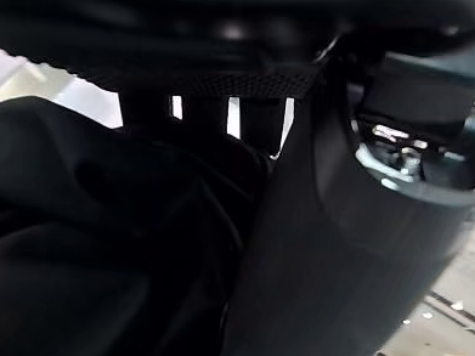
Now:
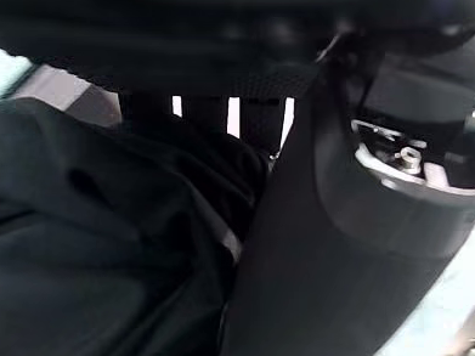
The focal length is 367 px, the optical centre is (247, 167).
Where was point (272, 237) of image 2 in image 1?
on the gripper
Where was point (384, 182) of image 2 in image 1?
moved
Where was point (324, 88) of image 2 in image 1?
on the gripper
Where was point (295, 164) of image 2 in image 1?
on the gripper
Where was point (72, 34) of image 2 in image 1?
on the gripper
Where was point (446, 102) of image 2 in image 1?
on the gripper
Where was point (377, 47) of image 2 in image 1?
on the gripper
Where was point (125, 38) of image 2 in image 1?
on the gripper
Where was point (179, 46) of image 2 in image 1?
on the gripper
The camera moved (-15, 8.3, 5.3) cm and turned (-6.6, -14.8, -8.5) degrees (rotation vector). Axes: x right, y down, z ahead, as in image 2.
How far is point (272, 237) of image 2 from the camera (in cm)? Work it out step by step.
Same point in image 1: it moves with the camera, so can't triangulate
Depth by eye ≈ 7.6 cm
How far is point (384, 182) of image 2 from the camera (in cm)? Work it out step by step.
Same point in image 1: it moved, so can't triangulate
Depth by eye ≈ 5.9 cm
